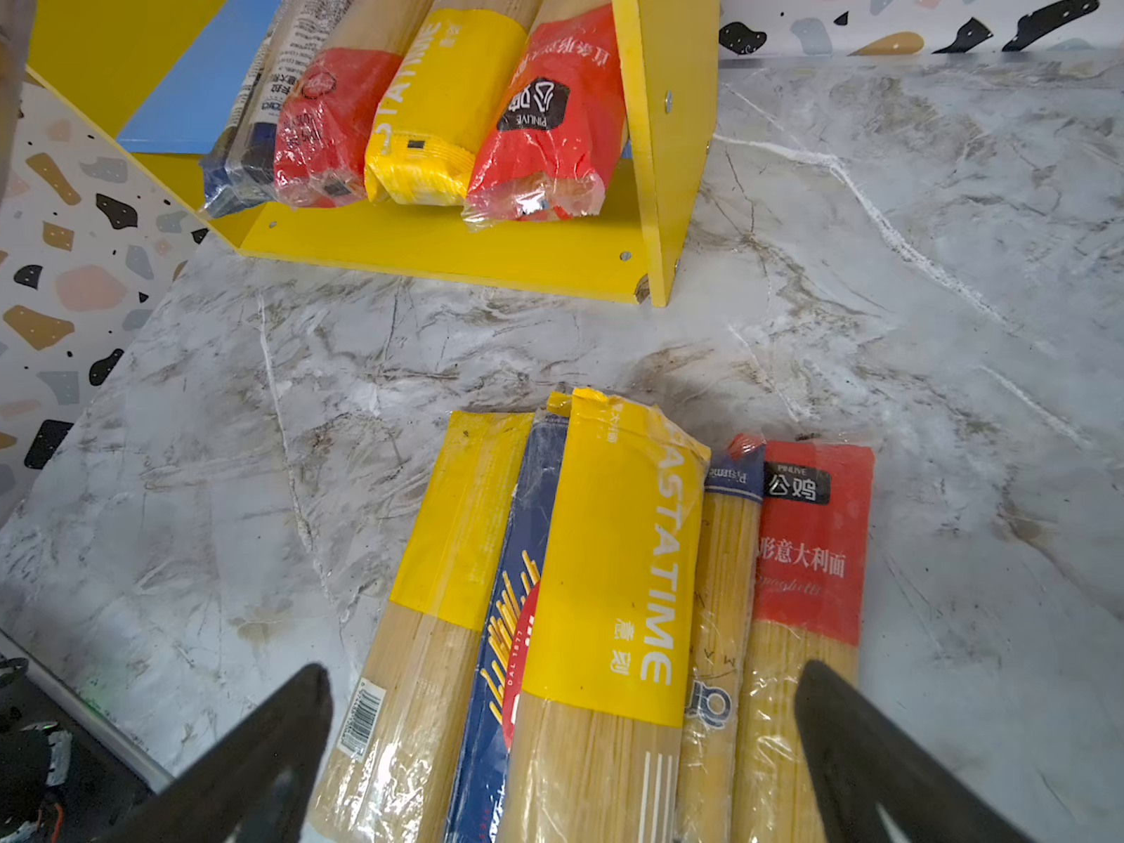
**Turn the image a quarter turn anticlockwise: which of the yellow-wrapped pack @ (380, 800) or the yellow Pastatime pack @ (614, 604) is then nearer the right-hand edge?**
the yellow-wrapped pack

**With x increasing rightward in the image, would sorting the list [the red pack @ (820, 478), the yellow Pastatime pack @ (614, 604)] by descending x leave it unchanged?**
yes

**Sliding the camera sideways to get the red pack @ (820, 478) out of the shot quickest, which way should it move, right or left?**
left

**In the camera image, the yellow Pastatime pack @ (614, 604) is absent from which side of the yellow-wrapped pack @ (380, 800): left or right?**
left

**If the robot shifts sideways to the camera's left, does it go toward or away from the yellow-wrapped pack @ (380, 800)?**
toward

